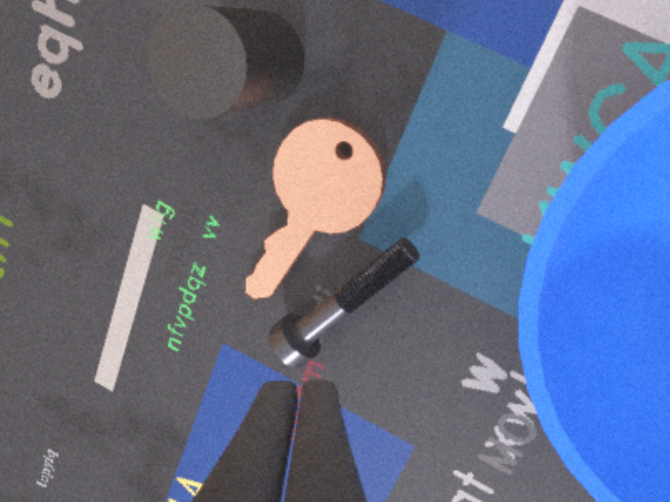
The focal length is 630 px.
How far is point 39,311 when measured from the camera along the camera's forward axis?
0.18 meters

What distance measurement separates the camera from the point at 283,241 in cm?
14.0

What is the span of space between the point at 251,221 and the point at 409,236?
0.04 m

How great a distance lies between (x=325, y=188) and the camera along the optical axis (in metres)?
0.13

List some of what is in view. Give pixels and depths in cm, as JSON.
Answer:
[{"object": "key", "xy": [318, 193], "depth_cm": 13.3}, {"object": "bolt", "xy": [305, 333], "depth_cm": 13.9}]

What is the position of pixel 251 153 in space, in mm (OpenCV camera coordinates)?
(-18, -21, 140)

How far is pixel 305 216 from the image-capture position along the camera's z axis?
136 mm

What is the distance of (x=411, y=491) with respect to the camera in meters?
0.15

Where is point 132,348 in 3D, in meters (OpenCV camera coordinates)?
(-0.052, 0.025, 0.169)

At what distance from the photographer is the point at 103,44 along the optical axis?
14.4 centimetres

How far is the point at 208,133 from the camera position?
14.2cm

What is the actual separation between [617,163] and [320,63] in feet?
0.20

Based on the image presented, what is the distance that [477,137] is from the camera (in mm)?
122
